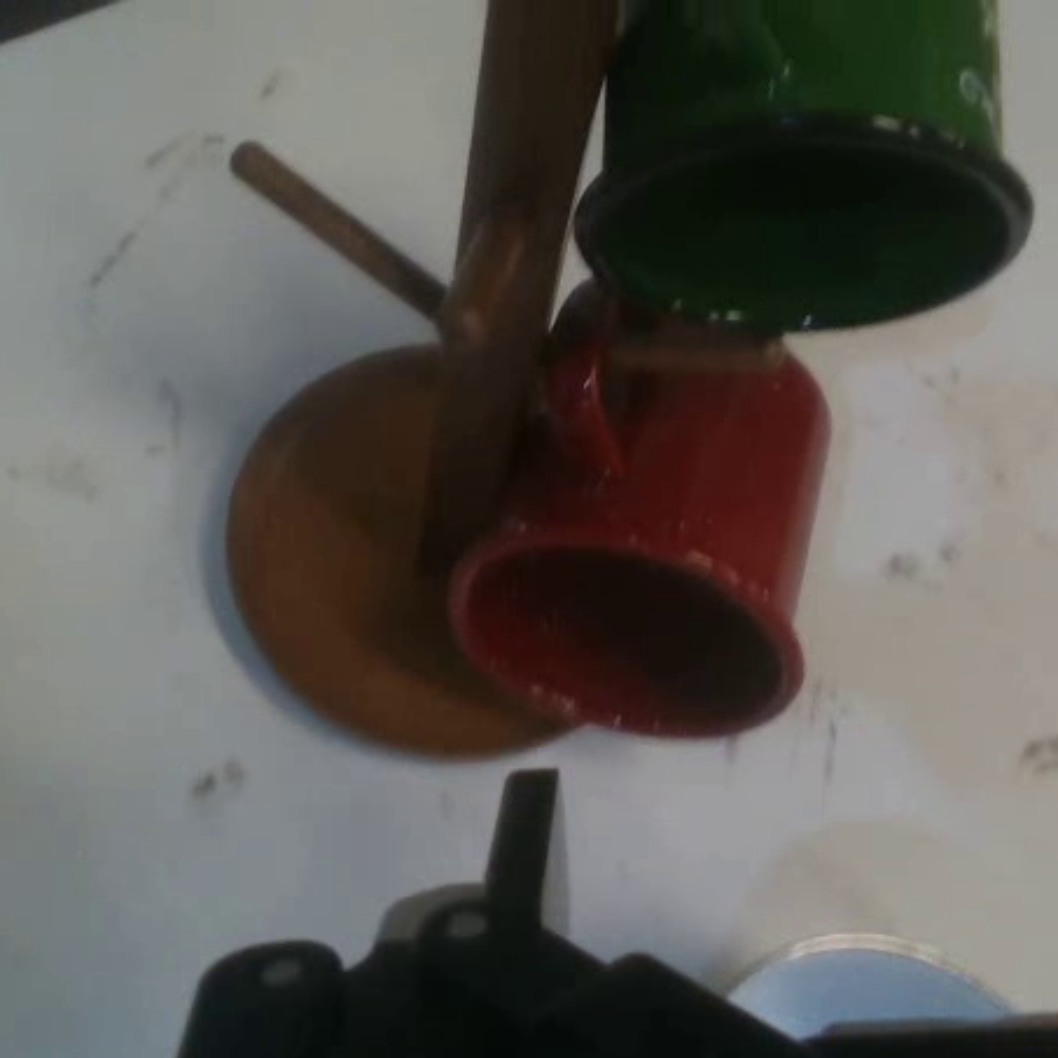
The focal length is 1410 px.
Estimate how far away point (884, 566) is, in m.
0.505
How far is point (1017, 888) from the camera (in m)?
0.461
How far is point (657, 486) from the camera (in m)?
0.356
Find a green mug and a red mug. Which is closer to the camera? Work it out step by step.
Green mug: pixel (806, 176), depth ≈ 32.4 cm
Red mug: pixel (629, 594), depth ≈ 42.5 cm
Depths: 32.4 < 42.5
Closer: green mug
